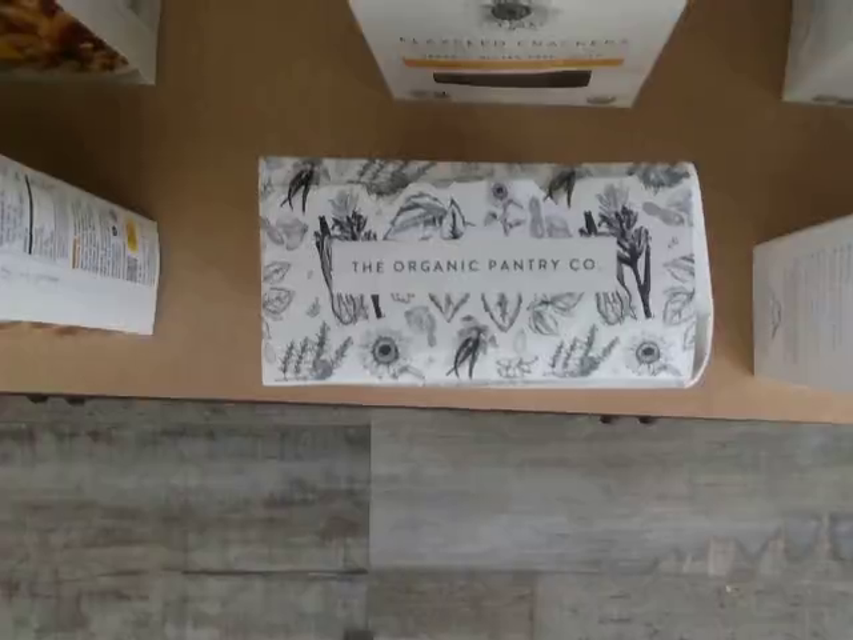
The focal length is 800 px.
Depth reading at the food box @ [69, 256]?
Roughly 31.9 cm

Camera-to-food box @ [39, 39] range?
Roughly 35.0 cm

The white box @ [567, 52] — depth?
Roughly 32.8 cm

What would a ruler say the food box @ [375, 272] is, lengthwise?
Roughly 12.1 cm

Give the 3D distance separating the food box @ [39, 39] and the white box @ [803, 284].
Roughly 34.0 cm

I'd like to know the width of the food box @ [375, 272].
Roughly 6.0 cm

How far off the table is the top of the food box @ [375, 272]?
Roughly 19.4 cm

